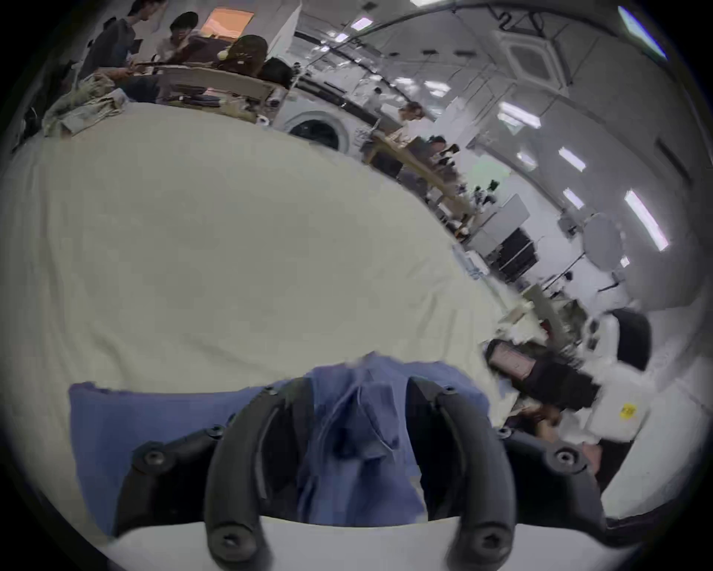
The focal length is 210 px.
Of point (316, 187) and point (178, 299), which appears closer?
point (178, 299)

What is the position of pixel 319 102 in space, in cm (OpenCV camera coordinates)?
(-20.7, -103.9, 88.5)

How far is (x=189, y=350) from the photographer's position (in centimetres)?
13.0

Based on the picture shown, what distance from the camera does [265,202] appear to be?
0.992 ft

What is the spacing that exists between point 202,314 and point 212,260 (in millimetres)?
66

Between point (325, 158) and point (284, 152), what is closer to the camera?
point (284, 152)

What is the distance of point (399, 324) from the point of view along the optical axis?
0.309 metres

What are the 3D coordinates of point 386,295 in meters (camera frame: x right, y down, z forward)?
(0.048, 0.015, 0.336)

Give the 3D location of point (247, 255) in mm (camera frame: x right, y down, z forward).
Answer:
(-127, -36, 223)

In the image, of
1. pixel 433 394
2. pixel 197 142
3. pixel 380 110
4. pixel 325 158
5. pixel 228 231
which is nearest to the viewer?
pixel 433 394

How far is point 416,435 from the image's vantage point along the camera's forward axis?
0.081 m

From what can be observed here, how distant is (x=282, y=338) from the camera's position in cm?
19.0

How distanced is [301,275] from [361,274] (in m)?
0.108

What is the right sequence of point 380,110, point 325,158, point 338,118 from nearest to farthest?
point 325,158
point 338,118
point 380,110

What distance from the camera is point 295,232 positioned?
0.302 m

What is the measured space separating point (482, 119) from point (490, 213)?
3.716m

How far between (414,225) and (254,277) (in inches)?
23.70

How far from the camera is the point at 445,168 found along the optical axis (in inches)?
76.45

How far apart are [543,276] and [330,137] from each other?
5.633 meters

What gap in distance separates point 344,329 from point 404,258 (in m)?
0.275

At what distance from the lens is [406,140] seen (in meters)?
1.710

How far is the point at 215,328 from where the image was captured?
0.155 m

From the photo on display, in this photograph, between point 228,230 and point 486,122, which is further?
point 486,122
